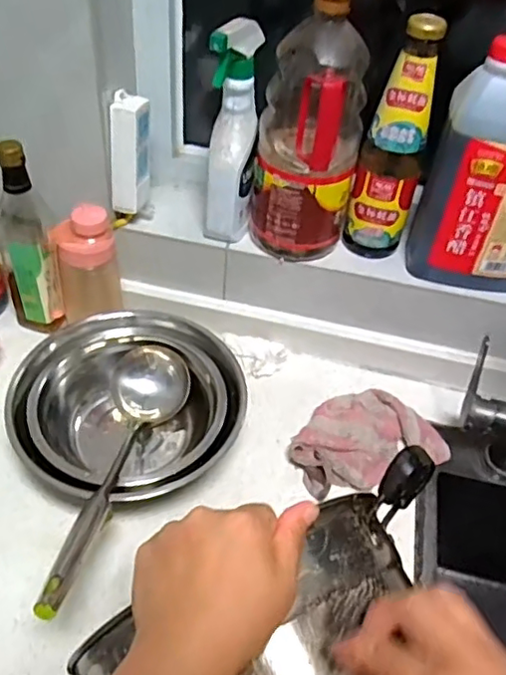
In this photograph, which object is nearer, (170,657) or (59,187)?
(170,657)

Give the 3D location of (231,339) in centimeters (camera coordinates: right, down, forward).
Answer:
(-2.7, 0.3, 77.5)

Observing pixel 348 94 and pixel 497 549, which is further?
pixel 497 549

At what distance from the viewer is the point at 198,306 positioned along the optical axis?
79.8 centimetres

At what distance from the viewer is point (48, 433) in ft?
2.125

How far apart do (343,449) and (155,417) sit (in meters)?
0.217

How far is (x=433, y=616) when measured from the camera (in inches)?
12.38

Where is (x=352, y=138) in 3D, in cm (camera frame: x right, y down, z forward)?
(10.7, -21.5, 66.3)

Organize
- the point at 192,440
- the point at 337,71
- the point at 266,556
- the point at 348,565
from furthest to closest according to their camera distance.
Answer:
the point at 192,440 > the point at 337,71 > the point at 348,565 > the point at 266,556

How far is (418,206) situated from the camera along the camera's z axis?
0.735m

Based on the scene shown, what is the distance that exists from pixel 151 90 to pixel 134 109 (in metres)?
0.086

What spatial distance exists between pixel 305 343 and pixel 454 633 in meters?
0.531

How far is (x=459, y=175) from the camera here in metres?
0.636

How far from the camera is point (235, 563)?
318 millimetres

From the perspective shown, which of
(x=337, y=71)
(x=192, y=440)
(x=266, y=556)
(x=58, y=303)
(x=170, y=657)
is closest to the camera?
(x=170, y=657)

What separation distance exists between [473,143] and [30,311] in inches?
21.86

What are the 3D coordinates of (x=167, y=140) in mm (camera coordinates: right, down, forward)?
(-110, -254, 781)

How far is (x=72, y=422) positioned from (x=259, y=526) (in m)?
0.389

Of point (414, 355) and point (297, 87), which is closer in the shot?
point (297, 87)

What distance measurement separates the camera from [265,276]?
79.4 cm

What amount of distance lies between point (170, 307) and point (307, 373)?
20.2cm

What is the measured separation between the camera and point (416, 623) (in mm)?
314

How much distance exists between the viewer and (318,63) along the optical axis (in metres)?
0.585
